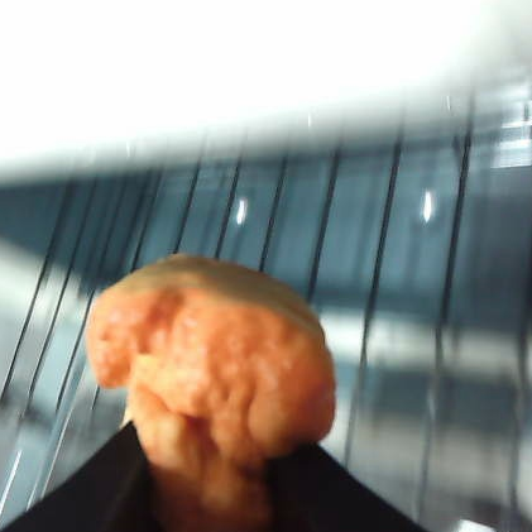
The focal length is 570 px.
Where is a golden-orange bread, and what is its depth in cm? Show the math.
Location: (217, 350)
Edge pixels: (141, 443), (332, 361)
Size in the image = √((332 - 141)² + (443 - 361)²) = 208 px
True size ≈ 3.4 cm
Depth = focal length × true size / size in the image = 570 × 3.4 / 208 = 9.3 cm
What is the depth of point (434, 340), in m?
0.22
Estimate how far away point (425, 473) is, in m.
0.23
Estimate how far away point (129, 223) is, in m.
0.34
